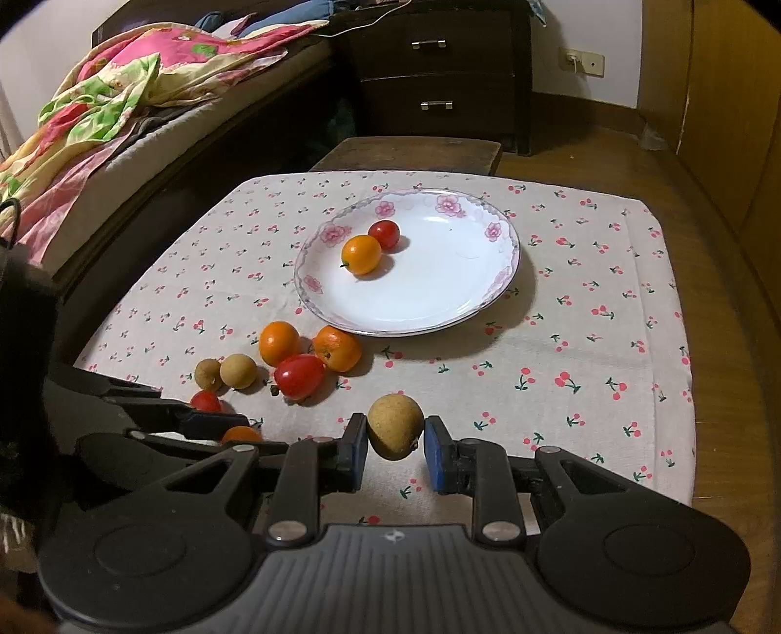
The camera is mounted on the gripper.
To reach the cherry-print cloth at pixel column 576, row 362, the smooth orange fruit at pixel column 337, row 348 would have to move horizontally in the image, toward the right.
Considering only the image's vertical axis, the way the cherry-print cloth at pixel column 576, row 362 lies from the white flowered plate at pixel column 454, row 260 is down.
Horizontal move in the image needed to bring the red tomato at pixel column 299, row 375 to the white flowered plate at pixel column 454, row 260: right.
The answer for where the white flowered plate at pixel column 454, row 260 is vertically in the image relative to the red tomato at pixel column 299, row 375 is up.
